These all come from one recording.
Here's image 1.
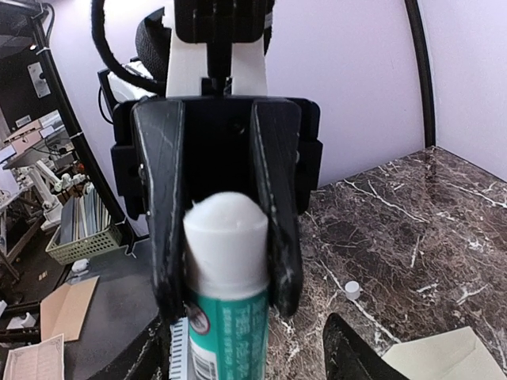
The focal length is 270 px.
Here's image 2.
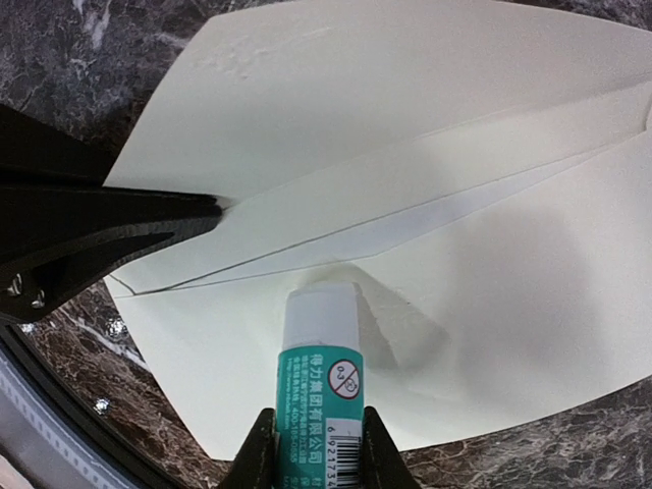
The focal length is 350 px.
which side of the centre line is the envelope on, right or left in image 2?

right

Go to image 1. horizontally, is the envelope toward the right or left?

right

